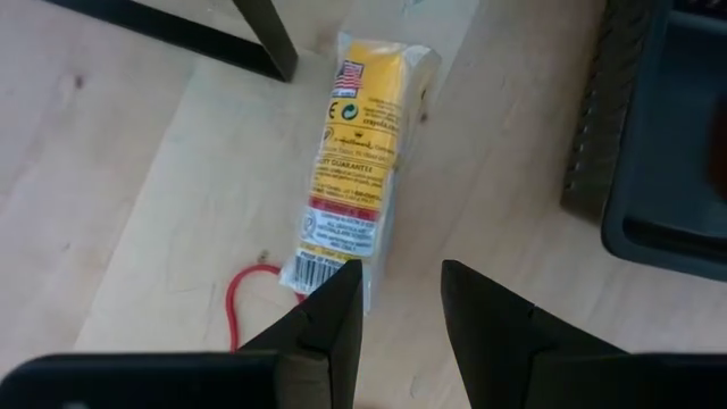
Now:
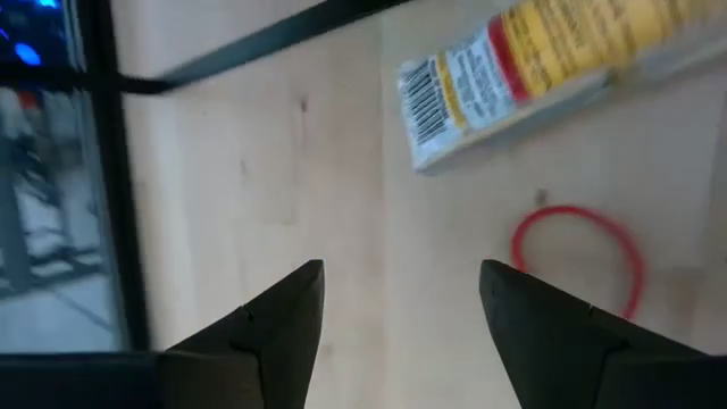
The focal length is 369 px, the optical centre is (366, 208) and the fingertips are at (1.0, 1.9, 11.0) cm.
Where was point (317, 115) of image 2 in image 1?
[91, 100]
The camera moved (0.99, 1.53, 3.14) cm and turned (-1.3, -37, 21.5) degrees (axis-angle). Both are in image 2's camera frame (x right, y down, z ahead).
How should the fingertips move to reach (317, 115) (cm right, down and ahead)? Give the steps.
Match in image 1: (91, 100)
Lens distortion: small
Corrected for the turn = (91, 100) rotated by (1.3, 37, -21.5) degrees = (347, 161)
Shift in y = 161 - 115 = 46 px
Pixels from centre = 161 - 208 = -47 px
Depth = (focal length · move down - pixels from centre · move ahead) / shift = (369 · 1.53 - (-47) · 3.14) / 46 = (564.57 - (-147.58)) / 46 = 712.15 / 46 = 15.5 cm
Right of the camera = (x - centre x) · depth / focal length = (317 - 366) · 15.5 / 369 = -2.1 cm
Down from the camera = (y - centre y) · depth / focal length = (115 - 208) · 15.5 / 369 = -3.9 cm
Offset = (right, down, depth) - fingertips = (-2.1, -3.9, 15.5) - (1.0, 1.9, 11.0) = (-3.1, -5.8, 4.5) cm
Between the fingers? no
